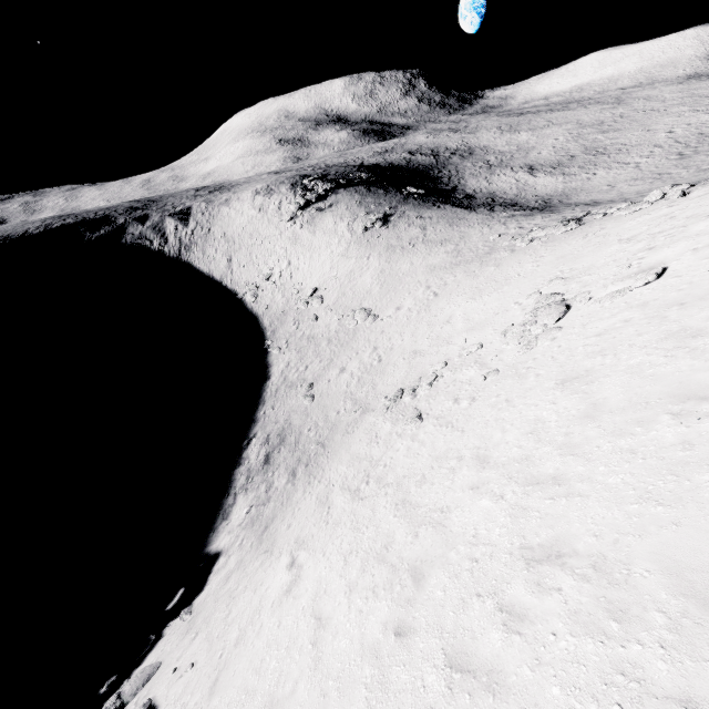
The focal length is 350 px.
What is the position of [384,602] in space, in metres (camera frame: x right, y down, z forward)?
(0.72, 5.81, 8.32)

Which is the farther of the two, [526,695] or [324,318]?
[324,318]

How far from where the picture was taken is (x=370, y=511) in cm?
1302

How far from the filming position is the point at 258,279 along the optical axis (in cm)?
4984

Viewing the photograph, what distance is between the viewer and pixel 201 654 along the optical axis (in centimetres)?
1121

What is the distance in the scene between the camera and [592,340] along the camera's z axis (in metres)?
11.6

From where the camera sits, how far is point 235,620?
11844 millimetres

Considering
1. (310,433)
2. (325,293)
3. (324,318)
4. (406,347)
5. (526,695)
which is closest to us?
(526,695)

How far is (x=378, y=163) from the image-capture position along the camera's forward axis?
75.0m

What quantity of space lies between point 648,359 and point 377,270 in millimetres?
34183

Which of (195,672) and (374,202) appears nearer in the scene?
(195,672)

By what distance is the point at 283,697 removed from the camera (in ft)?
25.8

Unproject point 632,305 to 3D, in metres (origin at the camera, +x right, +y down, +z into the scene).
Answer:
(9.12, -1.62, 11.66)

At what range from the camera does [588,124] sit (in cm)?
6969

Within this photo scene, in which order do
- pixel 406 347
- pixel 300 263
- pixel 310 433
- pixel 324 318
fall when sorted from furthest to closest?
pixel 300 263, pixel 324 318, pixel 406 347, pixel 310 433

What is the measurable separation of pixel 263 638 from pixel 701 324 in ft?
46.5

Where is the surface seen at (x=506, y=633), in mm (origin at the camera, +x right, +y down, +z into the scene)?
(2378, 4350, 5535)

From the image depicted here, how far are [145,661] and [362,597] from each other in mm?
8893

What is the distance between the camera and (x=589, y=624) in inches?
189

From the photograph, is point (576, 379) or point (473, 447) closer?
point (576, 379)

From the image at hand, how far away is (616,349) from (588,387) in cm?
157

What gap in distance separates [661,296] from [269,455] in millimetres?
21468

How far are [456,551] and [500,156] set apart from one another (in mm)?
79865
